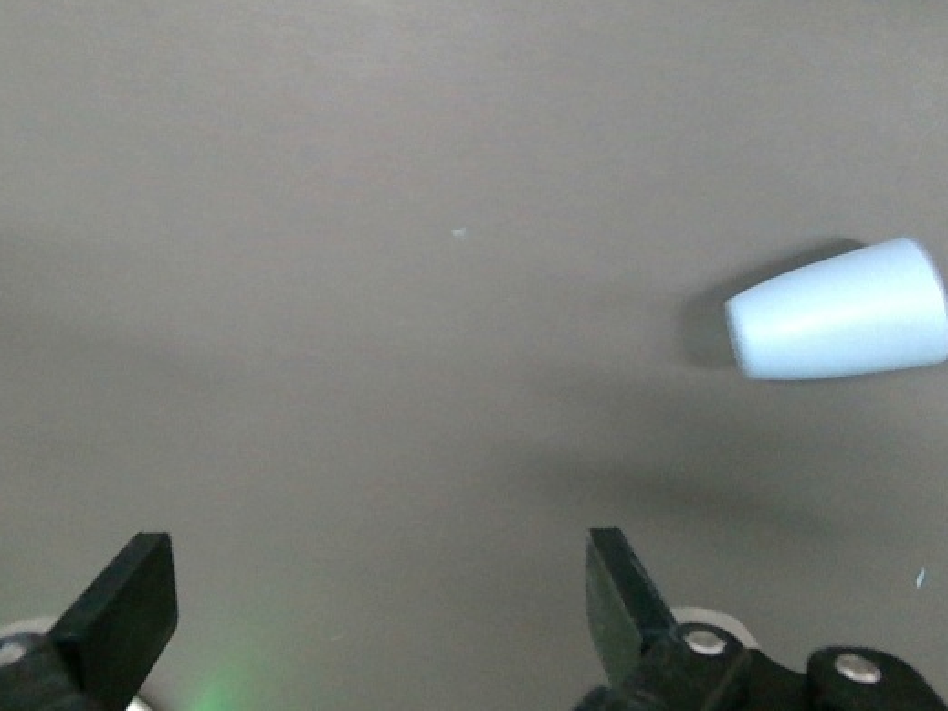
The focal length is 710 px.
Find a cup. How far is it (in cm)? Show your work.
Pixel: (863, 311)
Opposite edges: (828, 260), (851, 375)
Size in pixels = √((851 − 828)² + (375 − 260)²) = 117 px
Physical size ≈ 6.9 cm
Distance from the camera = focal length × physical size / size in pixels = 710 × 6.9 / 117 = 41.9 cm
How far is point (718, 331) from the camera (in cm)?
48.0
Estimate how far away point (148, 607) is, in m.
0.139
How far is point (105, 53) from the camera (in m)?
0.499
